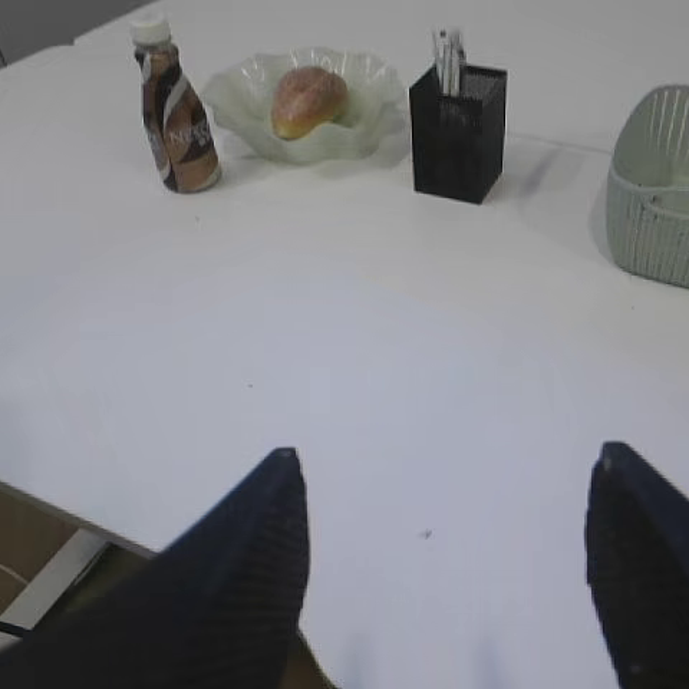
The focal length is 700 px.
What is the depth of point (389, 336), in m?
0.547
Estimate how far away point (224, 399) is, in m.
0.500
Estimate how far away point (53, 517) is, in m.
0.459
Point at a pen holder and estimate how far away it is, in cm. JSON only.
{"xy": [458, 129], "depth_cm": 64.4}
